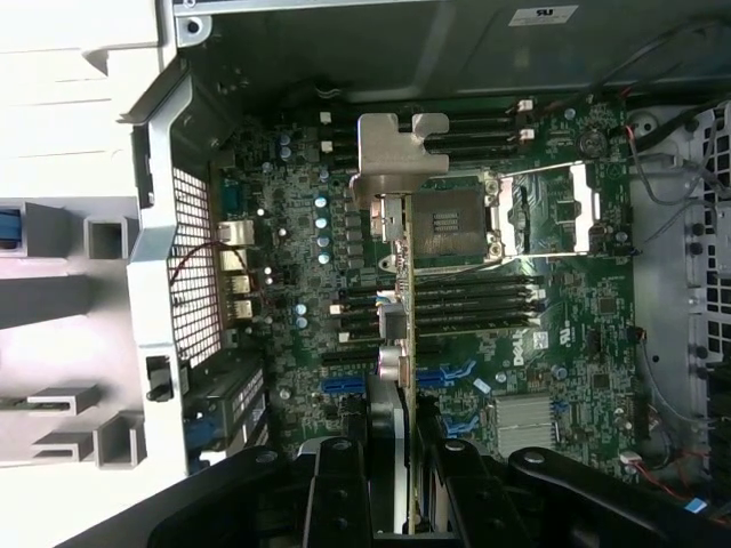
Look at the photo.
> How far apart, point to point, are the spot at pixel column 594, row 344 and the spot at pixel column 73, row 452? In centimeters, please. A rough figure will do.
40 centimeters.
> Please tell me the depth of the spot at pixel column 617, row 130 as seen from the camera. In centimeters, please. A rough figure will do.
34 centimeters.
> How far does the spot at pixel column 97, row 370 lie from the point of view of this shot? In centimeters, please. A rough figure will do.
35 centimeters.
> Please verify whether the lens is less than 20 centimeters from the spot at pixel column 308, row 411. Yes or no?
No.
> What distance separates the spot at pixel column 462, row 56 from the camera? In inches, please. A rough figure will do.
11 inches.
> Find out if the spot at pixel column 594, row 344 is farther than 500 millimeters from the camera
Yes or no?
No.
